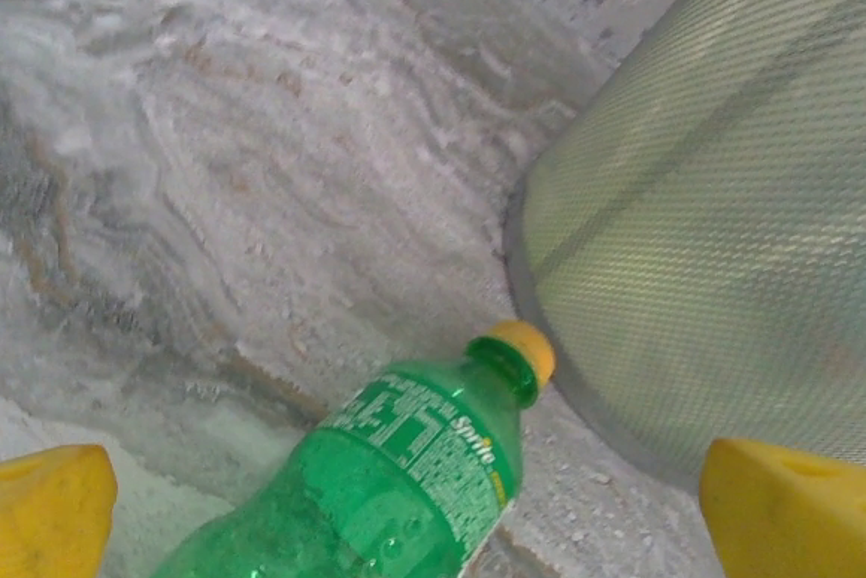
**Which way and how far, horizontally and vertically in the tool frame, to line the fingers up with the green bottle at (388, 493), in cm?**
0.4 centimetres left, 5.0 centimetres down.

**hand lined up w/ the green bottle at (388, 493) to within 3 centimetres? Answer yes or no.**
No.

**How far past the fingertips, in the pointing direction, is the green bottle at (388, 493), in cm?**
4.2 centimetres.

